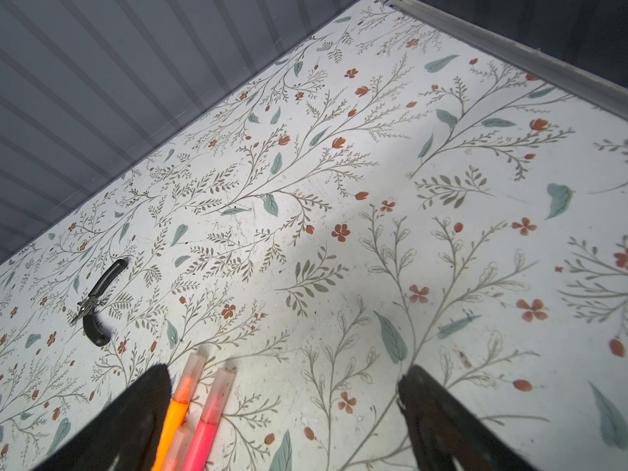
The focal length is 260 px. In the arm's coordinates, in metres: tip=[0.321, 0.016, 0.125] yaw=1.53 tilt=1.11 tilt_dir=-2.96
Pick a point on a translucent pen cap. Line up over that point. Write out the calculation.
Translucent pen cap: at (196, 362)
Going straight down, the gripper lands at: (351, 398)
Error right in the picture ≈ -0.131 m
Error up in the picture ≈ 0.030 m
Picture right, in the arm's axes = (cos(yaw), sin(yaw)) = (cos(1.53), sin(1.53)) = (0.041, 0.999)
Picture up, in the arm's axes = (-sin(yaw), cos(yaw)) = (-0.999, 0.041)
Move = error right × picture right + error up × picture up = -0.131 × (0.041, 0.999) + 0.030 × (-0.999, 0.041) = (-0.035, -0.130) m
New position = tip + move = (0.321, 0.016) + (-0.035, -0.130) = (0.286, -0.114) m
Distance to move = √((-0.035)² + (-0.130)²) = 0.135 m
Lined up to begin with (within 0.02 m)? 0.135 ≥ 0.02, so no
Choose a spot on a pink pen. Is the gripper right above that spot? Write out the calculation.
Pink pen: at (225, 380)
Going straight down, the gripper lands at: (351, 398)
Error right in the picture ≈ -0.100 m
Error up in the picture ≈ 0.015 m
Picture right, in the arm's axes = (cos(yaw), sin(yaw)) = (cos(1.53), sin(1.53)) = (0.041, 0.999)
Picture up, in the arm's axes = (-sin(yaw), cos(yaw)) = (-0.999, 0.041)
Move = error right × picture right + error up × picture up = -0.100 × (0.041, 0.999) + 0.015 × (-0.999, 0.041) = (-0.019, -0.099) m
New position = tip + move = (0.321, 0.016) + (-0.019, -0.099) = (0.302, -0.083) m
Distance to move = √((-0.019)² + (-0.099)²) = 0.101 m
Lined up (within 0.02 m)? 0.101 ≥ 0.02, so no
